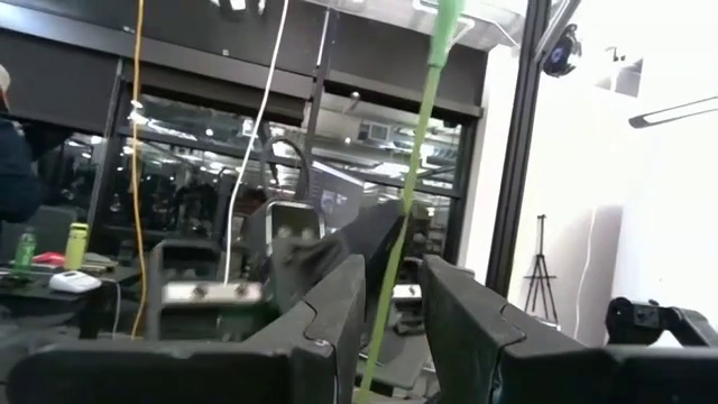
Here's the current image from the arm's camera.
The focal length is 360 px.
the green stem seen at x=390, y=271 distance along gripper axis: 0.046 m
